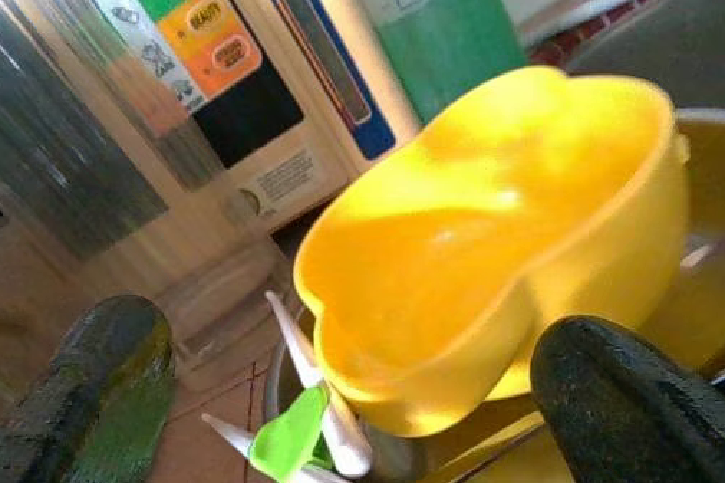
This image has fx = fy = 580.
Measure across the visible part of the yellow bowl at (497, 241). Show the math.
True size ~ 9.5 cm
Edges: (316, 350), (676, 135)
Size in the image = sqrt((676 - 316)**2 + (350 - 135)**2) = 419 px
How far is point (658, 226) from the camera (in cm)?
12.7
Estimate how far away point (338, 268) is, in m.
0.194
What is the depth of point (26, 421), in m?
0.067
